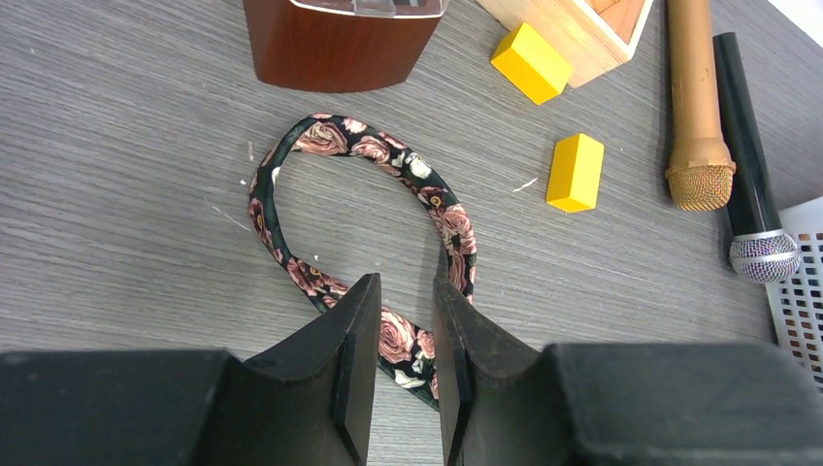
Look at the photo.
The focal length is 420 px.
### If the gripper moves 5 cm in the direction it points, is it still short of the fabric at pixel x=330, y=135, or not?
yes

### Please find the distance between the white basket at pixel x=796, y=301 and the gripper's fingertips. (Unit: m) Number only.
0.440

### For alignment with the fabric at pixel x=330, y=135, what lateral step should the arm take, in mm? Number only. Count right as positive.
-42

